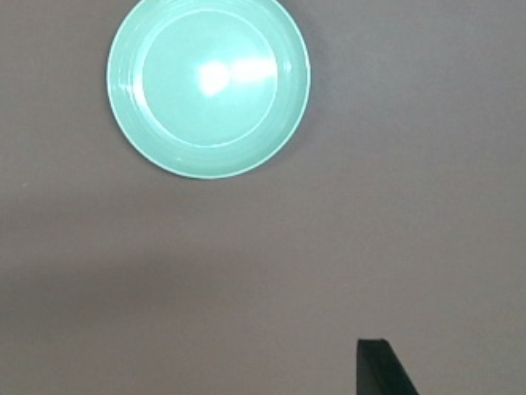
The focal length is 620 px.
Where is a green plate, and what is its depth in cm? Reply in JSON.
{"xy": [206, 65], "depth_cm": 61.6}
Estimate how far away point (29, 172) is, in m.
0.629
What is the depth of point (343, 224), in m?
0.621
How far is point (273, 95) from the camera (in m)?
0.613
